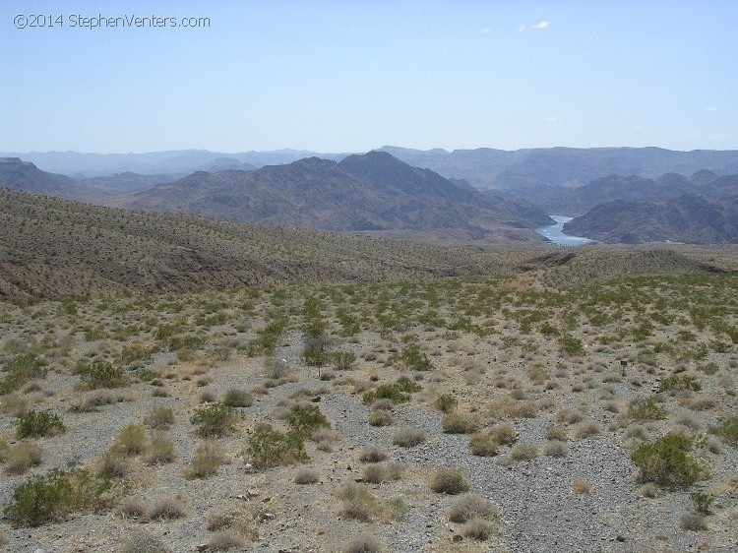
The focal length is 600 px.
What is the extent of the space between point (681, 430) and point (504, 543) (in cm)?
669

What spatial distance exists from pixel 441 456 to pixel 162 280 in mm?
40880

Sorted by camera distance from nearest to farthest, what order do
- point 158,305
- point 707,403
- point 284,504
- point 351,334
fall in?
1. point 284,504
2. point 707,403
3. point 351,334
4. point 158,305

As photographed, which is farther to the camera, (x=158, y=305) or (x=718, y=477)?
(x=158, y=305)

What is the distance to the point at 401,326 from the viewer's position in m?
27.9

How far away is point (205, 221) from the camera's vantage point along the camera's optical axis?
260ft

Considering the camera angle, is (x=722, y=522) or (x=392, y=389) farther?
(x=392, y=389)

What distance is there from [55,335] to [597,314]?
25348 millimetres

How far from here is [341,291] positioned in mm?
41906

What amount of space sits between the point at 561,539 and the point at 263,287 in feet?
143

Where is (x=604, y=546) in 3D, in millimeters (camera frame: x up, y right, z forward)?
(-3813, 3326, 8453)

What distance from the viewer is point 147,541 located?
324 inches

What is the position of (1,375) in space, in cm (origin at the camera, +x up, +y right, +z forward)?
(-308, -1144, 1864)

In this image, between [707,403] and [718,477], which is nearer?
[718,477]

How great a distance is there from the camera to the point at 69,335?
82.8ft

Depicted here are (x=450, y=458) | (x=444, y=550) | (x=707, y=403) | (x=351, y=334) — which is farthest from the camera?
(x=351, y=334)

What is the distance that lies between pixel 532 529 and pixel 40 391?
13.9 m

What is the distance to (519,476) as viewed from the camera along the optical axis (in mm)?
11070

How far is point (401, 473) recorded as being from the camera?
1110cm

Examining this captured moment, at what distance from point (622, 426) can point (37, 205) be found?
65.1 m

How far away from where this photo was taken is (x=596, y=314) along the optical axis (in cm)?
3034

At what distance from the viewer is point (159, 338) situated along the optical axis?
80.2ft

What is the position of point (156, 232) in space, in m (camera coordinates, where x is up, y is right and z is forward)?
(4.54, -21.99, 62.09)
